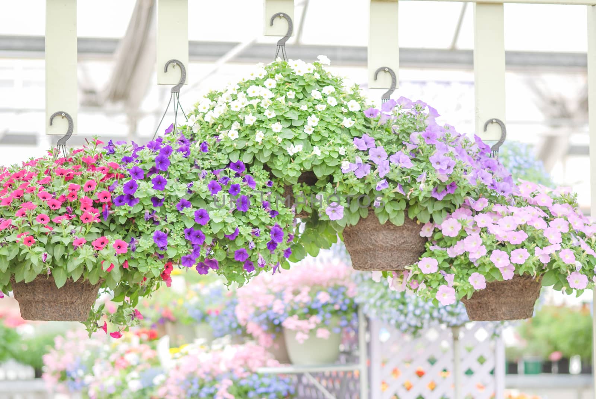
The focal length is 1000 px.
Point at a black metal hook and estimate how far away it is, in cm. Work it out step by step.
Position in the image: (285, 37)
Edge pixels: (283, 59), (284, 12)
Apparent span = sqrt((284 - 283)^2 + (59 - 12)^2) = 47 px
Physical span: about 13.4 cm
Depth = focal length * physical span / apparent span = 1000 * 13.4 / 47 = 285.1 cm
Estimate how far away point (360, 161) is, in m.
2.66
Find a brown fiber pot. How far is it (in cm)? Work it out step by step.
Position in the image: (55, 299)
Edge pixels: (14, 298), (95, 300)
Apparent span = sqrt((95 - 14)^2 + (300 - 298)^2) = 81 px
Physical span: about 21.1 cm
Depth = focal length * physical span / apparent span = 1000 * 21.1 / 81 = 260.5 cm
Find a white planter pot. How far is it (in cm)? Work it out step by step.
Position in the image: (313, 348)
Edge pixels: (287, 348), (338, 346)
Apparent span = sqrt((338 - 287)^2 + (348 - 346)^2) = 51 px
Physical span: about 25.6 cm
Depth = focal length * physical span / apparent span = 1000 * 25.6 / 51 = 502.0 cm
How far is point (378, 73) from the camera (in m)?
2.93
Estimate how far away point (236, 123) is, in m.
2.69
